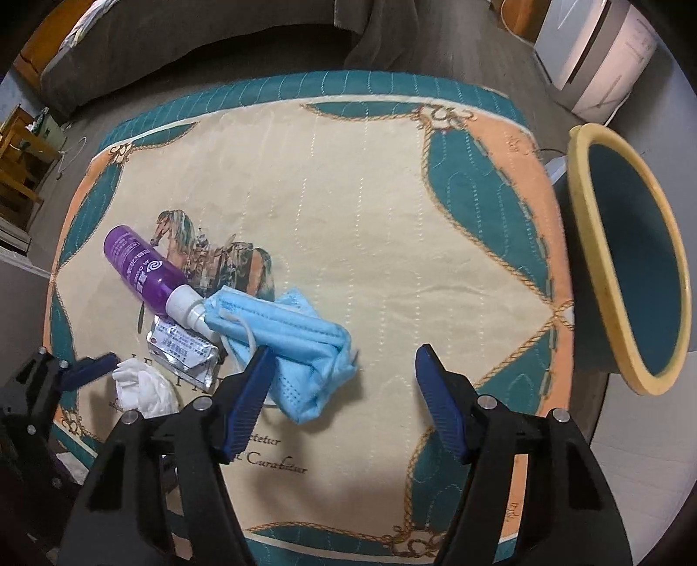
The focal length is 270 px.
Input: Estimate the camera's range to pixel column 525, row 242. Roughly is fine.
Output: Its depth is about 14 centimetres.
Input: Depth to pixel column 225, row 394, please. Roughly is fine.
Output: Roughly 8 centimetres.
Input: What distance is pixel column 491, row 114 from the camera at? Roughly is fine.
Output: The camera is 17 centimetres from pixel column 491, row 114.
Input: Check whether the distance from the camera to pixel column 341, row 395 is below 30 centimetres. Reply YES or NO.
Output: YES
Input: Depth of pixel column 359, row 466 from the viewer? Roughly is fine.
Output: It's 12 centimetres away.
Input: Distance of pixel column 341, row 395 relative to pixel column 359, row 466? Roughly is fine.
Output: Just about 4 centimetres.
